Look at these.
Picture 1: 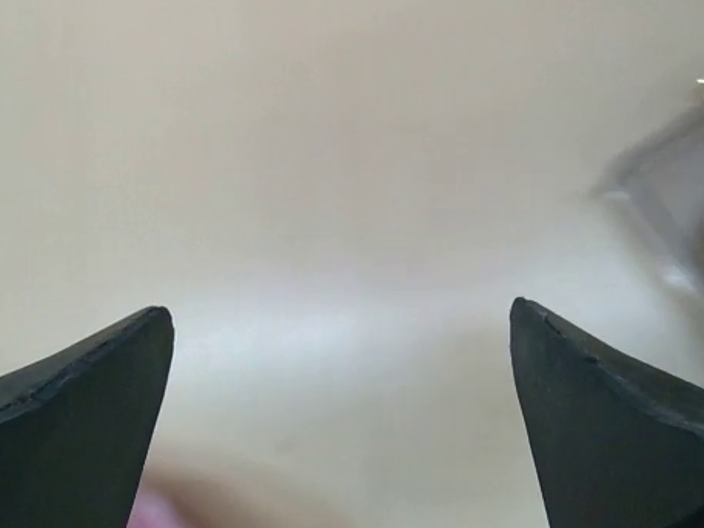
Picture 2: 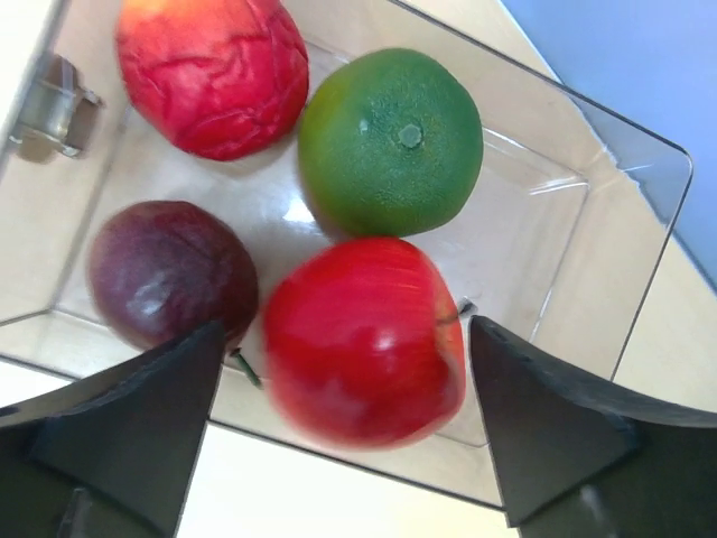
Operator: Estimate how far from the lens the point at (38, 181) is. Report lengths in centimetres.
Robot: 18.5
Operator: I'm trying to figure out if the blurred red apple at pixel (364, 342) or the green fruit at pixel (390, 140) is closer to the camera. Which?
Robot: blurred red apple
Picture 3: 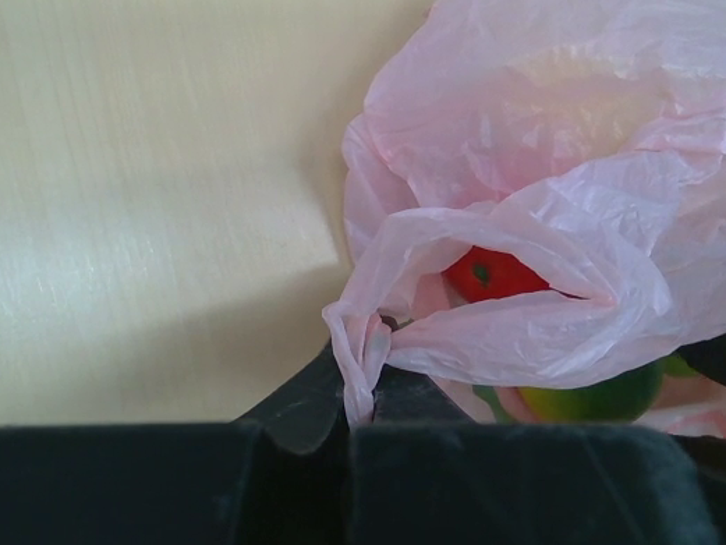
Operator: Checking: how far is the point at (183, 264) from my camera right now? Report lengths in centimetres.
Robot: 24.0
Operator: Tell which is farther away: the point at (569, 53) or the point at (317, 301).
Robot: point at (317, 301)
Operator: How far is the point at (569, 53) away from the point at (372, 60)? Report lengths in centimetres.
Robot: 11.1
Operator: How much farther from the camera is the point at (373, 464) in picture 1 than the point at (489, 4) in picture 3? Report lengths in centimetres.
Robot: 12.8
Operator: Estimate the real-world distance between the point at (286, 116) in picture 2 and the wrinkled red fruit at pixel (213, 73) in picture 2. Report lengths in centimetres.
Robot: 2.9
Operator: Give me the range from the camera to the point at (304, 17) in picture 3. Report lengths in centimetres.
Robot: 26.6
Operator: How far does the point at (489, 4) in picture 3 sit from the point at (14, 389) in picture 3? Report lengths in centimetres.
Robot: 24.5
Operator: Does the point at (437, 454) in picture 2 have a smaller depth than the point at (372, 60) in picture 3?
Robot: yes
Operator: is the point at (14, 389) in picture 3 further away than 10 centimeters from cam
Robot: yes
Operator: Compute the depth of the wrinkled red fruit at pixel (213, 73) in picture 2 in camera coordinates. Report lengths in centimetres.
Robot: 13.6
